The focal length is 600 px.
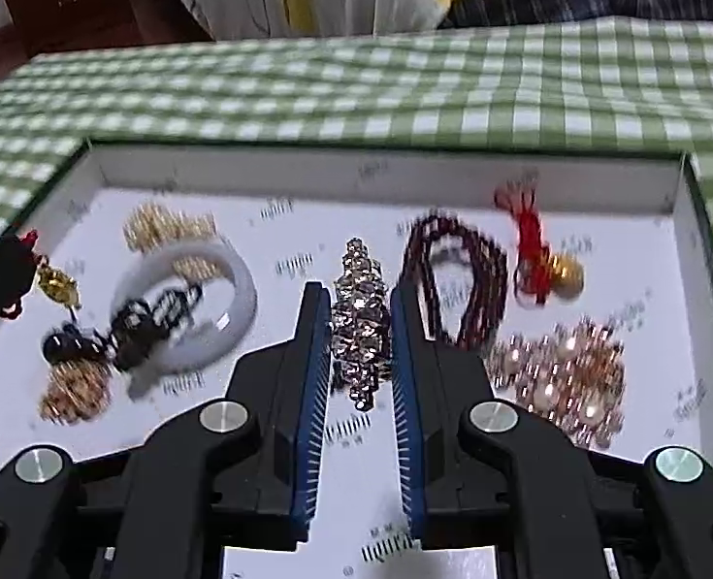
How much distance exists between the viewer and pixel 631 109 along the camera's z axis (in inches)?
12.22

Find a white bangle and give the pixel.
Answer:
(226,305)

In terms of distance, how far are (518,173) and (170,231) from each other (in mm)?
171

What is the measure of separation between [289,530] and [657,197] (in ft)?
0.807

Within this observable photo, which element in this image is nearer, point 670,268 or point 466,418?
point 466,418

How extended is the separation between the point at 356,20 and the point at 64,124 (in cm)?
29.0

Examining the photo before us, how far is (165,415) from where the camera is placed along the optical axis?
23.4 cm

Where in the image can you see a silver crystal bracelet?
(359,315)

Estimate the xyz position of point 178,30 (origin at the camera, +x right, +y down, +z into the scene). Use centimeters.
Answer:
(-59.6, -82.9, 177.3)

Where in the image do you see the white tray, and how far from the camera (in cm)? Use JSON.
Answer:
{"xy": [672, 199], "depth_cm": 25.2}

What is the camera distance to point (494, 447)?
0.077 meters

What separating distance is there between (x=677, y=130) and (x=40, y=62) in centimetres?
64.1

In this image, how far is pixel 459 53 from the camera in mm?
418

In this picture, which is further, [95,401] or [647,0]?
[647,0]

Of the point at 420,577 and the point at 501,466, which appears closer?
the point at 501,466

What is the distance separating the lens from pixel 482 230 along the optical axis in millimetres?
274

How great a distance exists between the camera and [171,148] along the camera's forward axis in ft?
1.030

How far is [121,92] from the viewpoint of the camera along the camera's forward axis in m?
0.430

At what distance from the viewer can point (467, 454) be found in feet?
0.259

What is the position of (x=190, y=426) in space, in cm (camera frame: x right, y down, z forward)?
(-2.3, 2.0, 8.0)
